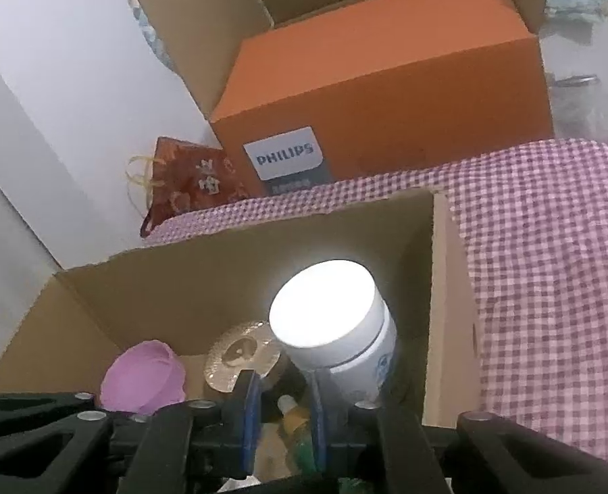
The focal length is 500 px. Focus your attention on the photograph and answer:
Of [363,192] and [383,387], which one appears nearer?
[383,387]

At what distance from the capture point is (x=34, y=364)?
1.101 feet

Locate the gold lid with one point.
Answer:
(239, 358)

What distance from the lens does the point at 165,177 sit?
1121 mm

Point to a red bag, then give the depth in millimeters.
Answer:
(195, 179), 1118 millimeters

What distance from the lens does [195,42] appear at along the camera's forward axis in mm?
647

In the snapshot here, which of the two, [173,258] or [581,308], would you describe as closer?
[581,308]

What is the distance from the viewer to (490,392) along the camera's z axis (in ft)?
0.89

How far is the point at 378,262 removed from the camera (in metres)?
0.28

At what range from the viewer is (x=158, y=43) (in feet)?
4.34

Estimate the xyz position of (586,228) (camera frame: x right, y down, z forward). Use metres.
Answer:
(0.198, -0.014, 0.316)

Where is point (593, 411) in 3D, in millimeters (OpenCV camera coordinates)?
(158, 87, 231)

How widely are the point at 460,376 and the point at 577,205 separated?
20.8 cm

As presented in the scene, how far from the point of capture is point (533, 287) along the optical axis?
31.0cm

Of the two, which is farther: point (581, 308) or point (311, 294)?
point (581, 308)

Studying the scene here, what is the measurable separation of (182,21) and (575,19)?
1.00m

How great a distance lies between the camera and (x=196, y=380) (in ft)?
1.23

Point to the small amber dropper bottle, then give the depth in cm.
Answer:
[291,413], 28.9 cm

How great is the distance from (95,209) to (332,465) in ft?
3.66

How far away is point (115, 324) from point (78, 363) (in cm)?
4.6
